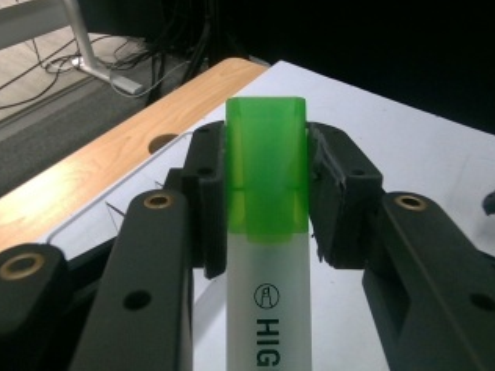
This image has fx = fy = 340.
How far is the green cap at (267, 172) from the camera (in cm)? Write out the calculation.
Physical size ≈ 4.4 cm
Edges: (267, 97), (267, 243)
Size in pixels = 243 − 97 = 146 px
Depth = focal length × physical size ÷ size in pixels = 340 × 4.4 ÷ 146 = 10.2 cm
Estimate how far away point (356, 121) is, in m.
0.447
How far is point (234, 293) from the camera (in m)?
0.101
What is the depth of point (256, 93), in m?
0.490
